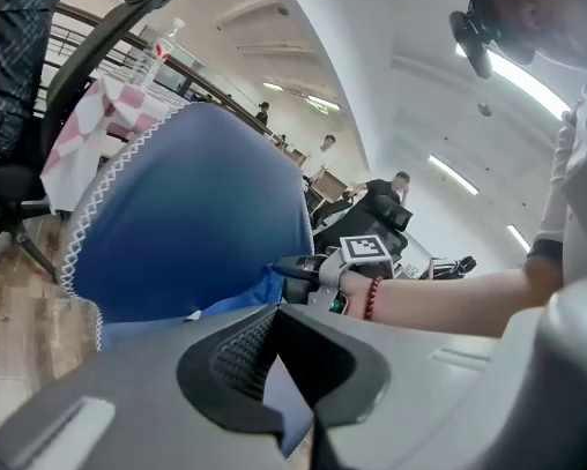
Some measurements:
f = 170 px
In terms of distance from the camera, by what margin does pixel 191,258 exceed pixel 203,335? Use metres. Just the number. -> 0.17
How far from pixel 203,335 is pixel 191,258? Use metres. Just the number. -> 0.21
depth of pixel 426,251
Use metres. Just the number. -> 4.01
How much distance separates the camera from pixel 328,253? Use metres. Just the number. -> 0.28
